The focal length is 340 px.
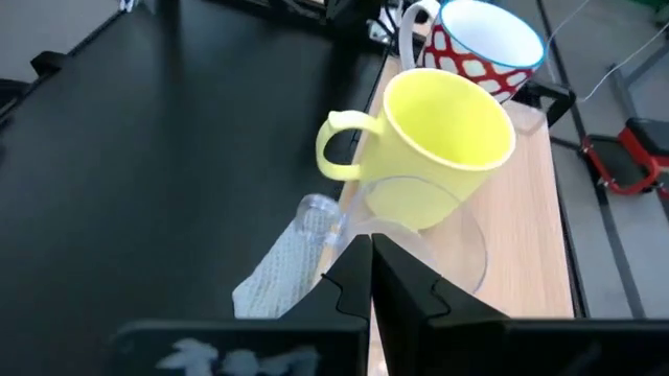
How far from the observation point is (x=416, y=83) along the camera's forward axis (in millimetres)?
227

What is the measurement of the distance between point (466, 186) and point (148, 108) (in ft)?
1.394

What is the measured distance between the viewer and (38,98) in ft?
1.374

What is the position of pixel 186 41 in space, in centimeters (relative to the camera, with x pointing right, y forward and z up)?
(-24.0, 53.4, 23.4)

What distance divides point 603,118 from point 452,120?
2.512 meters

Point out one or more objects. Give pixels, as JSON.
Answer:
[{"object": "glass cup", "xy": [419, 226]}]

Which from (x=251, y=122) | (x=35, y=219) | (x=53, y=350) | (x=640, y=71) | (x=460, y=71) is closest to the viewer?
(x=460, y=71)

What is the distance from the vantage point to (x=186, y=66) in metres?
0.504

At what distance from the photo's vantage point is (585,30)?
2735mm

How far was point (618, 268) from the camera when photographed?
5.172ft

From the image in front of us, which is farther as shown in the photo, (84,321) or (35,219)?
(35,219)

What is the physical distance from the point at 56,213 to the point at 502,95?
439 millimetres

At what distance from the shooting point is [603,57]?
2523mm

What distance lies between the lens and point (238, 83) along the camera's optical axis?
50.6cm

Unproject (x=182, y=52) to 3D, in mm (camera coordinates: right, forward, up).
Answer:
(-239, 517, 209)

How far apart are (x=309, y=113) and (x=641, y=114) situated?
2598 millimetres

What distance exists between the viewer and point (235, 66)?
0.526 meters

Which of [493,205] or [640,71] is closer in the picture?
[493,205]
